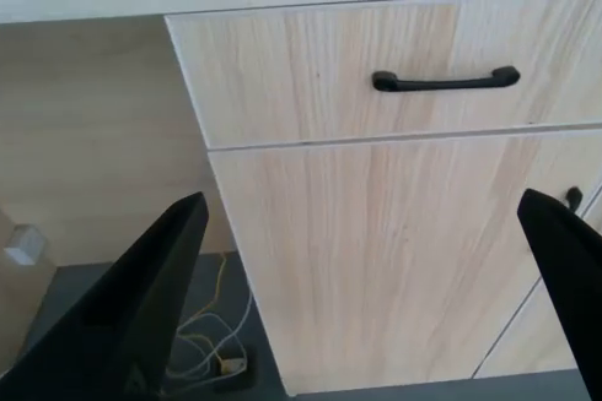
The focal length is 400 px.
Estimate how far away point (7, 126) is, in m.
0.922
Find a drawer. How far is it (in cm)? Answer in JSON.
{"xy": [312, 74], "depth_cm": 33.9}
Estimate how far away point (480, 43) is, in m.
0.340
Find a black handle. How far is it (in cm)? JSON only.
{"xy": [447, 81], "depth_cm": 36.3}
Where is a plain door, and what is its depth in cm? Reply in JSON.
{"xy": [388, 256], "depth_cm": 62.5}
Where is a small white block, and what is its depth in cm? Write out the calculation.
Position in the image: (25, 245)
Endpoints: (17, 264), (35, 226)
Size in pixels = √((35 − 17)² + (264 − 226)²) = 42 px
Actual size ≈ 12.0 cm
Depth = focal length × actual size / size in pixels = 400 × 12.0 / 42 = 114.3 cm
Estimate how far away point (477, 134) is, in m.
0.429
